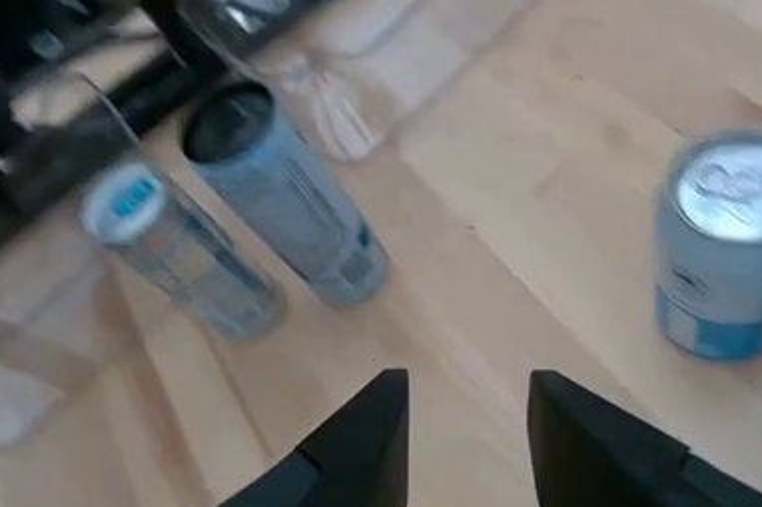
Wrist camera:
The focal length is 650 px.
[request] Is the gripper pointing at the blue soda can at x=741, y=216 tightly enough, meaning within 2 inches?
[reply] No.
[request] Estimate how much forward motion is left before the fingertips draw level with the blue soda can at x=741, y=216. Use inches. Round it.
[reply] Around 6 inches.
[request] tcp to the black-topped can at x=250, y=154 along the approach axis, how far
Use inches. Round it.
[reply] Around 9 inches.
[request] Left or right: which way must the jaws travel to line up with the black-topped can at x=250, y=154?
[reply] Left.
